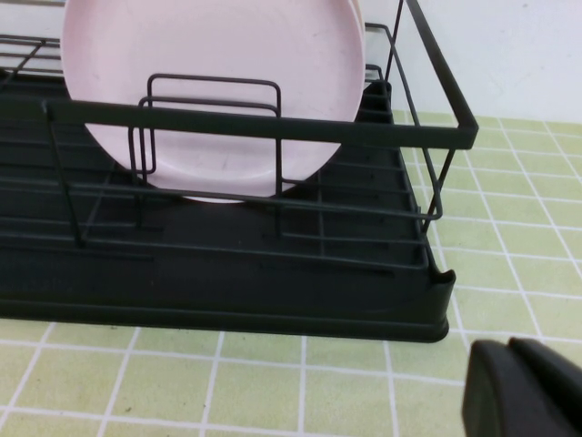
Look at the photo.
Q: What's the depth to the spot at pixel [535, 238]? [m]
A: Approx. 0.399 metres.
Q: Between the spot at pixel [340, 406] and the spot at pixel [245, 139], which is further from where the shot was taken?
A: The spot at pixel [245, 139].
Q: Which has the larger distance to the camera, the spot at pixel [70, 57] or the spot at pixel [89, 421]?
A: The spot at pixel [70, 57].
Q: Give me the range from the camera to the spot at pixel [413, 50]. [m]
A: Approx. 0.512 metres.
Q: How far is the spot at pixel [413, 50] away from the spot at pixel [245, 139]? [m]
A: Approx. 0.214 metres.
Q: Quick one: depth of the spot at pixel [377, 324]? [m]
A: Approx. 0.311 metres.
